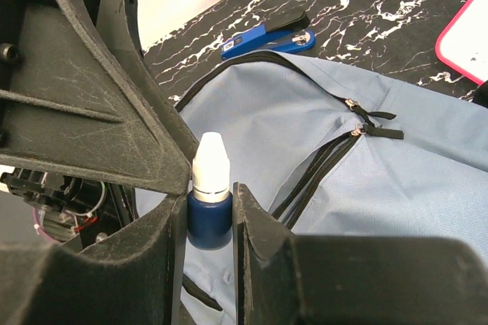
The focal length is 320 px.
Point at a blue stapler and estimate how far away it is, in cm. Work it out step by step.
Location: (257, 39)
Endpoints: (221, 55), (306, 27)
Apparent size = √((306 - 221)² + (55 - 27)²) = 89 px
Actual size ≈ 13.7 cm
Distance = focal length × actual size / apparent size = 320 × 13.7 / 89 = 49.3 cm
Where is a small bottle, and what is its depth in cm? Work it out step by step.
Location: (210, 197)
Endpoints: (210, 132), (210, 249)
Apparent size = 249 - 132 = 117 px
Actual size ≈ 5.1 cm
Distance = focal length × actual size / apparent size = 320 × 5.1 / 117 = 13.9 cm
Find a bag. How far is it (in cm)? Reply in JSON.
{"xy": [354, 171], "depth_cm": 29.5}
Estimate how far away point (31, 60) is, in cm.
12.0
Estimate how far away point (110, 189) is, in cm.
49.2
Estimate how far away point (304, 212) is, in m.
0.282
